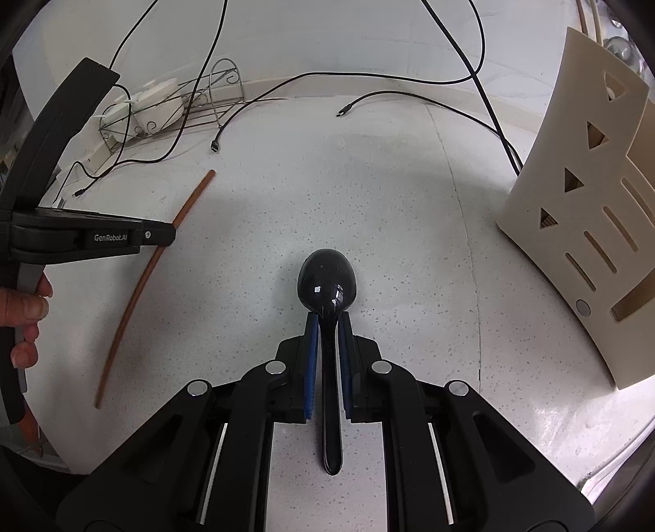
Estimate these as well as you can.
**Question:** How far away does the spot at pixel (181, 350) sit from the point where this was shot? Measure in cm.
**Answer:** About 13.9cm

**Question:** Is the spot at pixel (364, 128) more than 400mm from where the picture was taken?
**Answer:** No

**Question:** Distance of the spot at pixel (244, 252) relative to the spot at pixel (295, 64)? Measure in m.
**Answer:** About 0.321m

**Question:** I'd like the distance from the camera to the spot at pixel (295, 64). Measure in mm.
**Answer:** About 300mm

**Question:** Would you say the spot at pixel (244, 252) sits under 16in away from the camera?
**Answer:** Yes

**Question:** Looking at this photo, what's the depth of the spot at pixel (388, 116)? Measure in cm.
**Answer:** About 28.0cm

